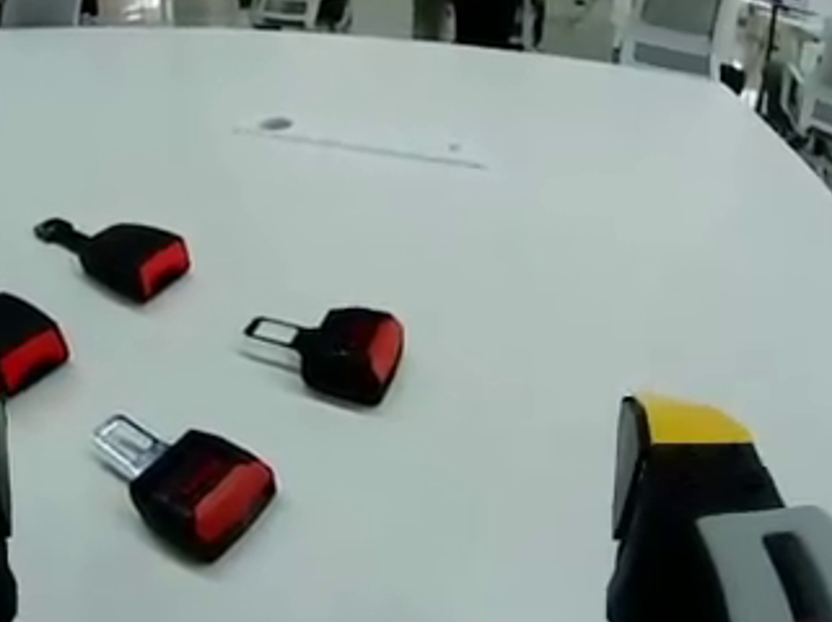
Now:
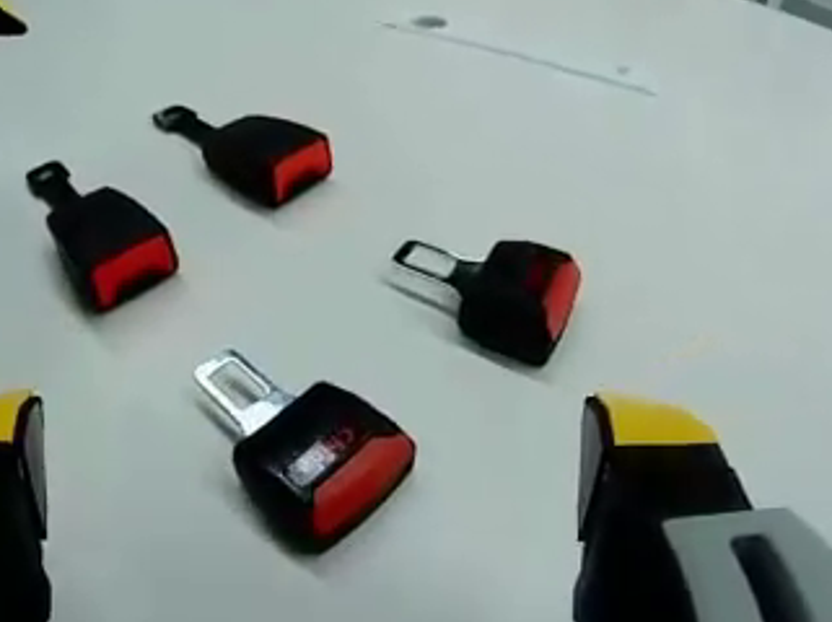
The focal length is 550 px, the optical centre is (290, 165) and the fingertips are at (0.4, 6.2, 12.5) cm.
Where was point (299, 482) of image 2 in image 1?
[183, 503]
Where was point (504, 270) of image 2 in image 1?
[337, 332]
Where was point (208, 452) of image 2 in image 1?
[109, 495]
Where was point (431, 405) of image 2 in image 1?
[285, 442]
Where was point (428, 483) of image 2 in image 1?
[289, 501]
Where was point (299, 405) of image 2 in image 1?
[176, 448]
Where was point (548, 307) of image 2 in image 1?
[373, 357]
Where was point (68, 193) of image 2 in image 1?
out of view
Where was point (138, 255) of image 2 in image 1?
[35, 346]
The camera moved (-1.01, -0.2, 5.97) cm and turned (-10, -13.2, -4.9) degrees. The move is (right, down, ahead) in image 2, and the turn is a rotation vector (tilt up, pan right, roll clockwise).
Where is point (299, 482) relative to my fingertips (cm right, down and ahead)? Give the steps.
Match in image 1: (183, 503)
Lens distortion: too large to triangulate
Depth by eye ≈ 15.1 cm
Right of the camera ≈ 0.3 cm
Down from the camera ≈ 9.9 cm
Offset = (right, down, depth) − fingertips = (0.3, 9.9, 15.1) − (0.4, 6.2, 12.5) = (-0.1, 3.7, 2.6) cm
Would closing now pinch that exact spot? no
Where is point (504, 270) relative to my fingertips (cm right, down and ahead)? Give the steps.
Match in image 1: (337, 332)
Lens distortion: too large to triangulate
Depth by eye ≈ 22.7 cm
Right of the camera ≈ 9.4 cm
Down from the camera ≈ 4.7 cm
Offset = (right, down, depth) − fingertips = (9.4, 4.7, 22.7) − (0.4, 6.2, 12.5) = (9.0, -1.5, 10.2) cm
Would closing now pinch that exact spot? no
